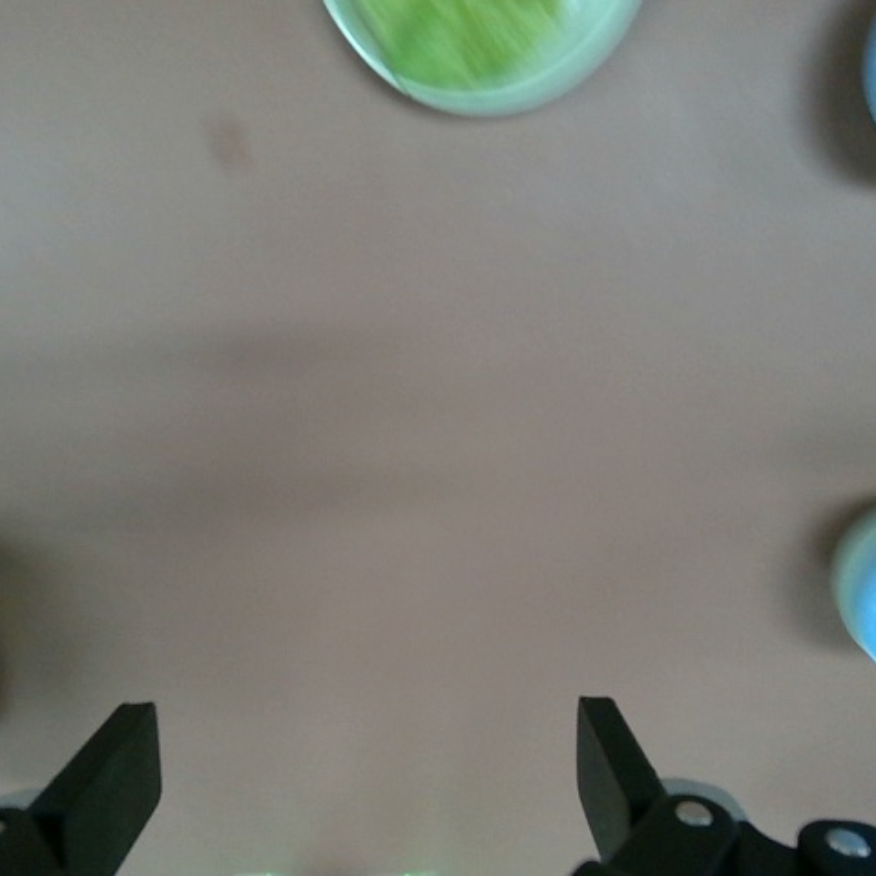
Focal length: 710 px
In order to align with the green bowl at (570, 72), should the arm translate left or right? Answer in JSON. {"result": "right"}
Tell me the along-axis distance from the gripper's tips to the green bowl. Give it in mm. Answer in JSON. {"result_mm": 304}
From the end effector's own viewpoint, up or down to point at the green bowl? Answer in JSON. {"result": "up"}
